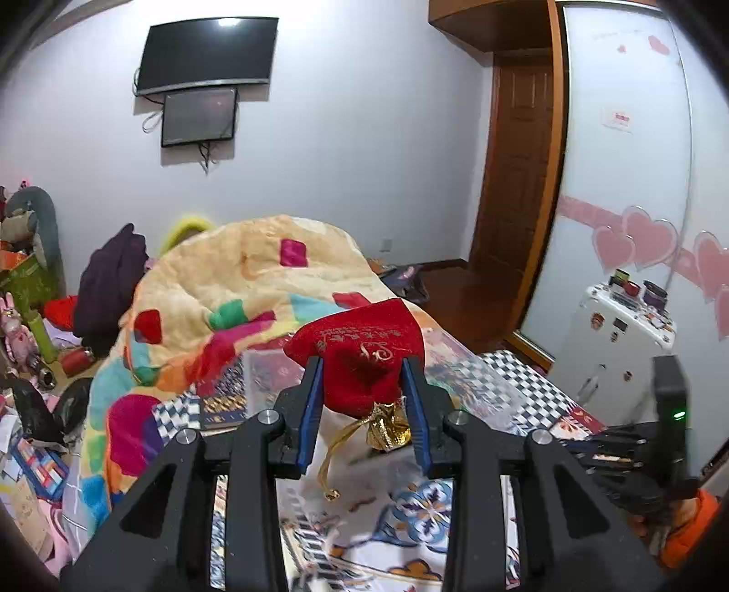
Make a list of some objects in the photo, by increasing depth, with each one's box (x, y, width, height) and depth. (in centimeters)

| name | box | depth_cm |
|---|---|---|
| clear plastic box | [243, 349, 61, 67] | 29.0 |
| colorful blanket | [79, 215, 315, 317] | 65.3 |
| black monitor | [161, 87, 76, 60] | 98.7 |
| black plastic bag | [379, 265, 51, 40] | 161.4 |
| brown wooden door | [469, 54, 84, 229] | 181.0 |

